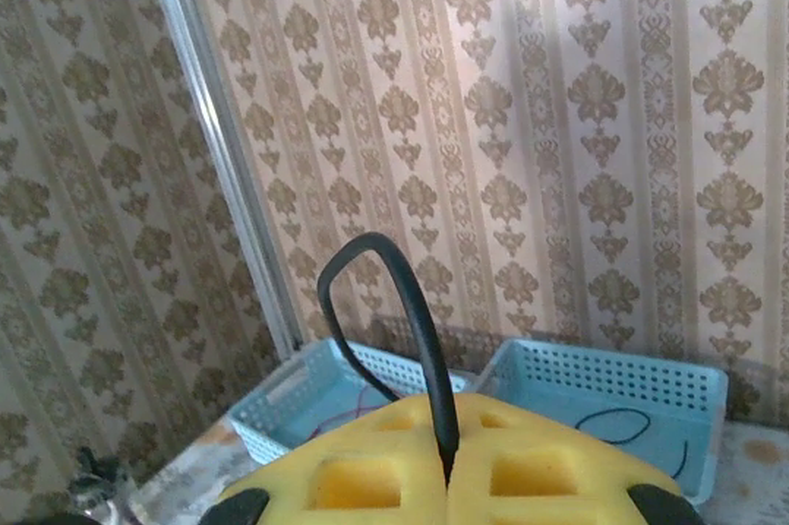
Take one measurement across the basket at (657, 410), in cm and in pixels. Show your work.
Physical size ≈ 29.7 cm
Opposite edges: (518, 339), (719, 443)
Size in pixels = √((719 − 518)² + (443 − 339)²) = 226 px
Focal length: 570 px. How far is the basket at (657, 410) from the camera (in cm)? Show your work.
Depth = focal length × physical size ÷ size in pixels = 570 × 29.7 ÷ 226 = 74.9 cm
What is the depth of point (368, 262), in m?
0.972
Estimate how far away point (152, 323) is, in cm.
90.2
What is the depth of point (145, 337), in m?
0.890
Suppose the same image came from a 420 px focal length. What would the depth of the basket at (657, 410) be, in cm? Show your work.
Depth = focal length × physical size ÷ size in pixels = 420 × 29.7 ÷ 226 = 55.2 cm
